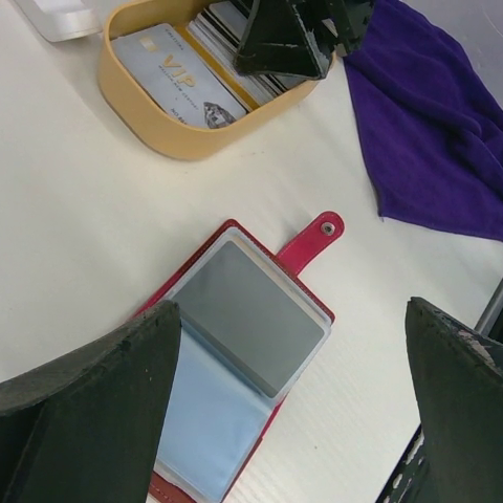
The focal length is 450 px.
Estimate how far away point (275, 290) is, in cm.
28.7
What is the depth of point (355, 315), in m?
0.342
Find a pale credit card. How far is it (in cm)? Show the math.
Pixel: (161, 62)
Opposite edges: (137, 32), (219, 127)
Size in the image = sqrt((219 - 137)^2 + (127 - 32)^2) = 125 px
True size ≈ 8.1 cm
Depth = focal length * true size / size in the image = 450 * 8.1 / 125 = 29.2 cm
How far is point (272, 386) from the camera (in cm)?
27.1
